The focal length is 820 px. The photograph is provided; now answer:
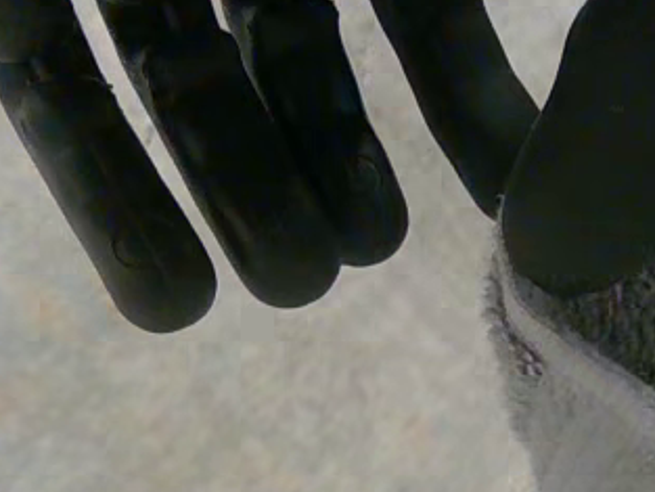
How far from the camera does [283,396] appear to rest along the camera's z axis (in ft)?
2.391

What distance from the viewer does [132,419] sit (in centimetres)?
70.8

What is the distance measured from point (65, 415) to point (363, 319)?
27.0 cm

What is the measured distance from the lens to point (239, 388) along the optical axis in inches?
28.49

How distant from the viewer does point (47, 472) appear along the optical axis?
0.693m

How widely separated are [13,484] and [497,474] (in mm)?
427

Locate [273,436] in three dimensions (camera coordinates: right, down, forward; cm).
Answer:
(-4.8, 17.0, 72.4)

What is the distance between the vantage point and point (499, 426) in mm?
756

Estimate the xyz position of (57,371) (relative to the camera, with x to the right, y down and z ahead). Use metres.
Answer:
(-0.228, 0.107, 0.702)

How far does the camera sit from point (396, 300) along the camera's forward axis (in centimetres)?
75.3

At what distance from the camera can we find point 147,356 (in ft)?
2.345

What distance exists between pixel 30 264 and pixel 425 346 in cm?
35.2

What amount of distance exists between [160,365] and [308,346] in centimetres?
13.0

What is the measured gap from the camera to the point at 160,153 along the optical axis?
0.735 meters

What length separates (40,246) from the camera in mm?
711

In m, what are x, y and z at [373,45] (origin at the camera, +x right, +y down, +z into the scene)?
(0.043, -0.184, 0.772)
